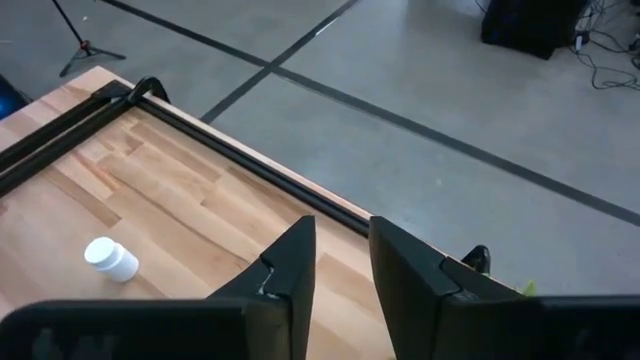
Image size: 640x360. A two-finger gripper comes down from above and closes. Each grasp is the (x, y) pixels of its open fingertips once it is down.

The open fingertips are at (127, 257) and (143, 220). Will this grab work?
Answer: No

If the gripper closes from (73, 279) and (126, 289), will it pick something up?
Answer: No

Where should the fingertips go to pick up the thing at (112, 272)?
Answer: [[93, 278], [129, 242]]

